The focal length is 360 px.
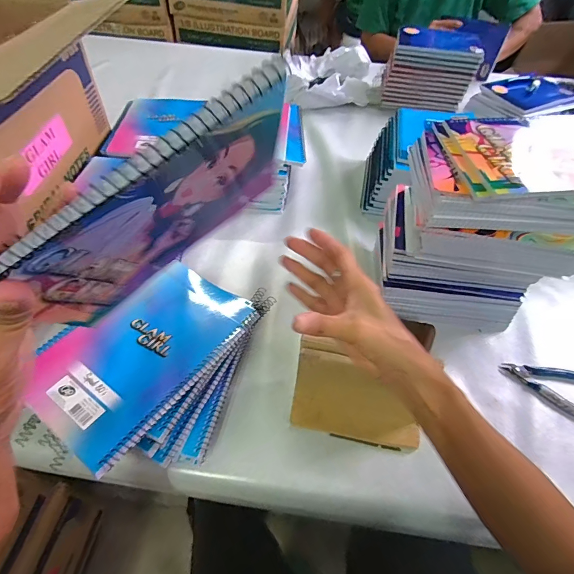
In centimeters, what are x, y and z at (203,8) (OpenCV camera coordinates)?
(-29.5, -99.1, 128.0)

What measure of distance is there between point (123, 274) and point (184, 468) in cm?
26.1

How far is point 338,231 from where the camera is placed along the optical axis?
0.678 metres

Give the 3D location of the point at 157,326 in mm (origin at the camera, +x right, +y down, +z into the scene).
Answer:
(-148, 46, 412)

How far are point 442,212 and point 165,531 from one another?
115.5 centimetres

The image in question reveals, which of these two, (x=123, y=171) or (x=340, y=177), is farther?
(x=340, y=177)

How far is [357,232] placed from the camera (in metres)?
0.679

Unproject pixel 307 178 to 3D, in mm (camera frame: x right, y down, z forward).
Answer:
(44, -232, 770)

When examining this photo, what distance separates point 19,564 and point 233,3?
1639mm

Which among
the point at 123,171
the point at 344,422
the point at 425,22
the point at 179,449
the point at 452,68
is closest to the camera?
the point at 123,171

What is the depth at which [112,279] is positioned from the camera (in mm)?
259

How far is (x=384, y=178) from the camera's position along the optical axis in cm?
66.0

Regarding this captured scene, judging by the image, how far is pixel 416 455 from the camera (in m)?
0.437

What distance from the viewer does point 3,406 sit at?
0.182 m

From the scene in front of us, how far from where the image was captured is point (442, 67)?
2.964 feet

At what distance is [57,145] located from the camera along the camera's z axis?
1.744 ft

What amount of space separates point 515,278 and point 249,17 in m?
1.308

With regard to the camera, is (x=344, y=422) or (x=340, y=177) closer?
(x=344, y=422)

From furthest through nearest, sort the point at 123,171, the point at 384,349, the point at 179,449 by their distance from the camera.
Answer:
the point at 179,449, the point at 384,349, the point at 123,171

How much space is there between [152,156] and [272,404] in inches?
14.21

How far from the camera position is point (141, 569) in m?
1.010

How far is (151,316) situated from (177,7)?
1364mm

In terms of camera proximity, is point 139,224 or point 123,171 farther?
point 139,224
